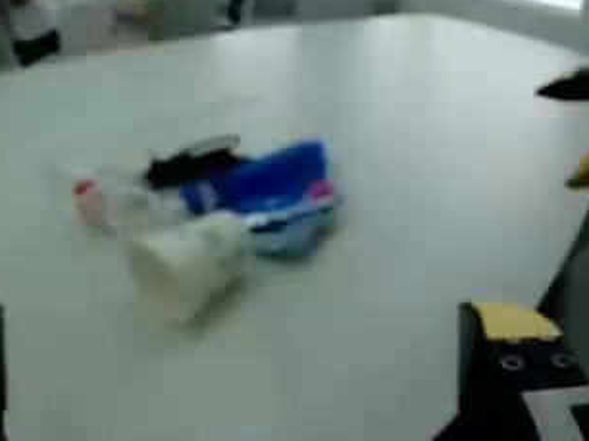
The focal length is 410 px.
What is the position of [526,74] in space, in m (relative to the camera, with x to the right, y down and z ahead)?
(0.682, -0.371, 0.986)

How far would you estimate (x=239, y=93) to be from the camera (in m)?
0.736

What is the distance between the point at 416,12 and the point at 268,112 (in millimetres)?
2334

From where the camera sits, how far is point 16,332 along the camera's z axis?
0.264 metres

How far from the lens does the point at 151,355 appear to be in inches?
10.81

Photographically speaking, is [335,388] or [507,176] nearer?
[335,388]

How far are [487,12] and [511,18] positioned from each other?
162 mm

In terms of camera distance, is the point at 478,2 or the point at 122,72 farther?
the point at 478,2

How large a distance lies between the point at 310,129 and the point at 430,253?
30.1 cm

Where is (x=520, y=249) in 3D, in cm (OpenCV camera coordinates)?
(24.0, 4.1, 38.7)

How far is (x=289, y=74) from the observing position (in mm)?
857

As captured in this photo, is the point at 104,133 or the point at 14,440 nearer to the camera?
the point at 14,440

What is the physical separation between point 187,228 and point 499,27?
2496mm

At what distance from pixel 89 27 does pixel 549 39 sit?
3211mm

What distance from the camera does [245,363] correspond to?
279 mm

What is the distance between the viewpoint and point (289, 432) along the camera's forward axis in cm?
23.7

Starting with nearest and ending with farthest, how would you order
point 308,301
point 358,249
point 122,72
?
point 308,301 → point 358,249 → point 122,72

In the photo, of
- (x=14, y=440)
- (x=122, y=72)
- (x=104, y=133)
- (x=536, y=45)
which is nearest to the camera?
(x=14, y=440)

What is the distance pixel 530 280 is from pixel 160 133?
0.522m

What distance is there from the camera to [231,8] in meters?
2.517

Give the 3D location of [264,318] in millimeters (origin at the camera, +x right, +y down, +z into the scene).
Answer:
(-21, 77, 314)

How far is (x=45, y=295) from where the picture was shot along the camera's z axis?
30.1 centimetres

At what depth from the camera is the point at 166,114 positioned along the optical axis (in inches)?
25.15
